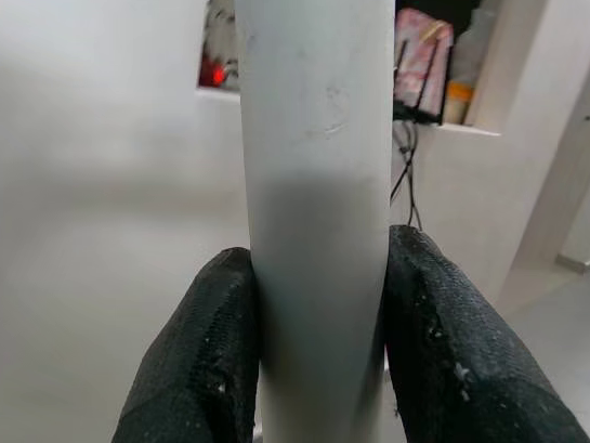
**What's the camera's distance to the leg at column 313, row 167?**
2.9 in

**Where along the depth axis is the surface at column 259, row 202, counting from the camera?**
3.1 in

**What is the distance between the leg at column 313, row 167 and the surface at column 341, row 124, measured point to point?**
0.3 in

**Range to the surface at column 248, row 287?**
3.3 in

**From where this photo was taken, how far away is the surface at column 276, row 341?**
3.3 in

